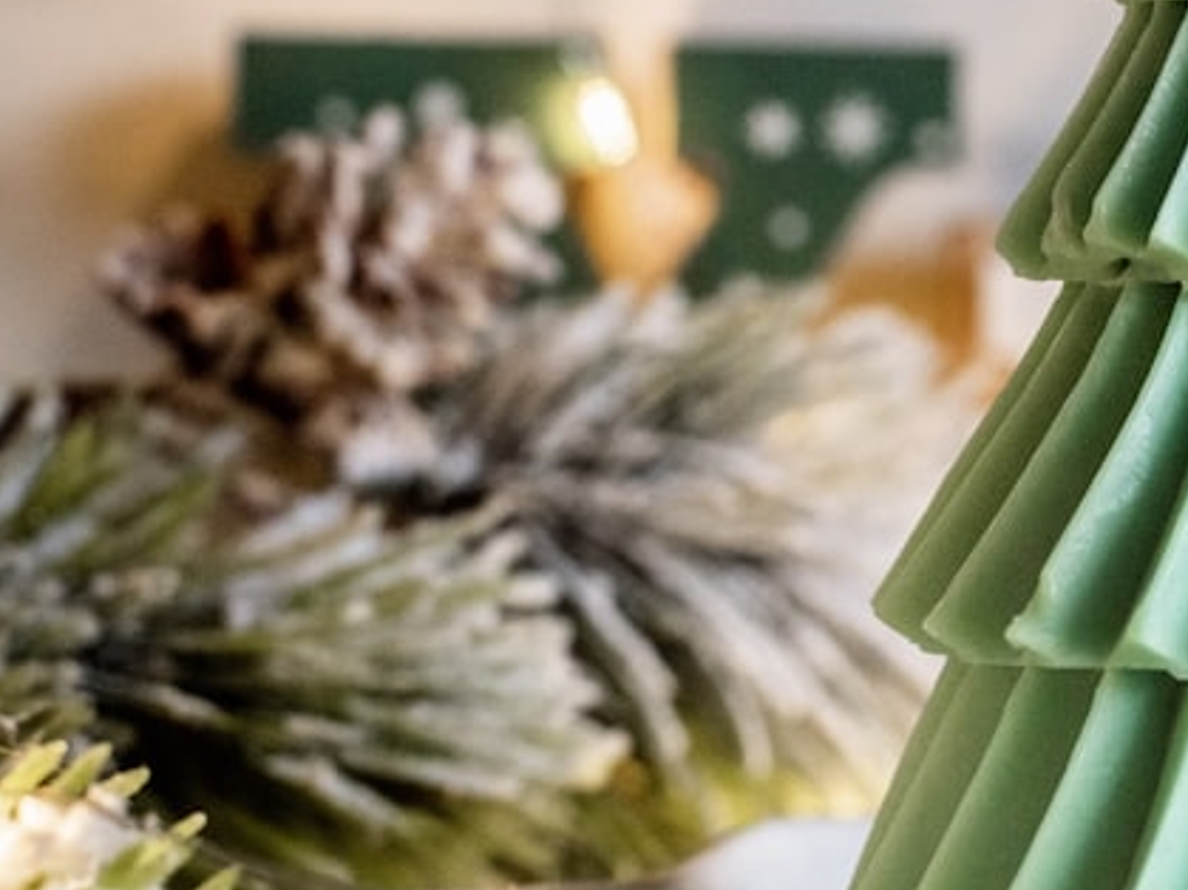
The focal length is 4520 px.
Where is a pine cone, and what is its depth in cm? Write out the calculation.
Pixel: (352, 282)
Edges: (182, 361), (557, 179)
Size in pixels = sqrt((557 - 182)^2 + (361 - 179)^2) = 417 px
Actual size: about 5.0 cm
Distance = focal length * actual size / size in pixels = 4520 * 5.0 / 417 = 54.2 cm
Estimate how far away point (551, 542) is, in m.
0.513
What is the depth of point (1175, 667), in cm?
37.7
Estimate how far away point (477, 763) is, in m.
0.466
